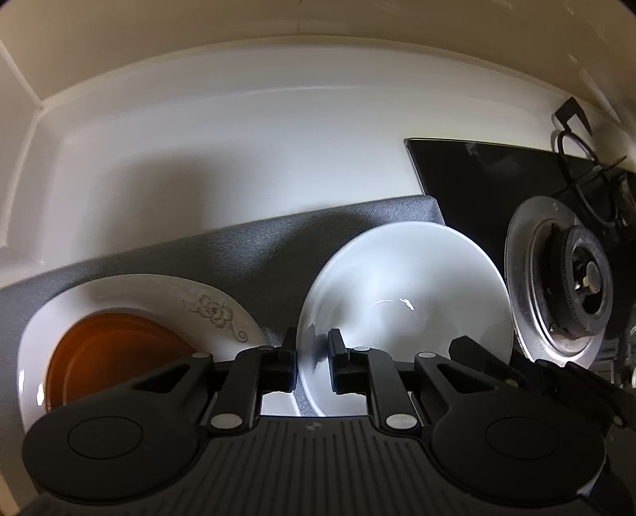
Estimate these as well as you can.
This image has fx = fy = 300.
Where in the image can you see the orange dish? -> (115, 349)
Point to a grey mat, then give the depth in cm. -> (258, 254), 19.8 centimetres
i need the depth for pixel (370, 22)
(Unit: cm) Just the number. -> 19.9
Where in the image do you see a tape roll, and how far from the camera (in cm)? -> No tape roll in this image.
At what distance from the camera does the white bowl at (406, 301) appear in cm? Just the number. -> 17.4
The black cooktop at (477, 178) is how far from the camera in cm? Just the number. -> 25.2
